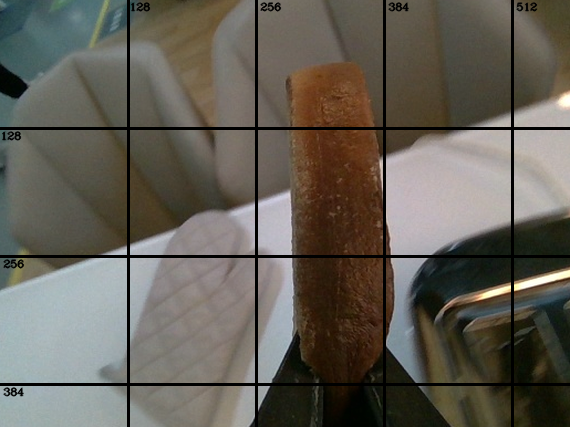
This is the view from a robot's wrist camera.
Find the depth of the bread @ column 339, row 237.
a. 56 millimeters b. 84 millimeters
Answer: b
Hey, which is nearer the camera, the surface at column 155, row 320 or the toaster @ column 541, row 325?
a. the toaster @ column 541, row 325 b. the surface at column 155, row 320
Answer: a
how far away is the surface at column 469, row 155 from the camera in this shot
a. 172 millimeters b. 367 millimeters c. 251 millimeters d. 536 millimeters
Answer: d
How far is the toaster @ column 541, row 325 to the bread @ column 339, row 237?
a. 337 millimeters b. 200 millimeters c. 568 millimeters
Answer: b
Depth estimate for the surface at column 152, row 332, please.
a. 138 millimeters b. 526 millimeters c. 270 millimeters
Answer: b
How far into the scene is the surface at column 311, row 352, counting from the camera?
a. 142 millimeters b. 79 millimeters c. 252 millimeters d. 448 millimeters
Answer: b
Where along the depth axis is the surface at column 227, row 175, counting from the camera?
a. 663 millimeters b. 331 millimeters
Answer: a
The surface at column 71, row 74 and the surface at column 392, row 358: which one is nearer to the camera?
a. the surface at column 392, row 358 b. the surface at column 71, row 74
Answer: a
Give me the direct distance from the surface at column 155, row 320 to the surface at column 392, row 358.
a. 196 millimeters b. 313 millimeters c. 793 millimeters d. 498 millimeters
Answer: d
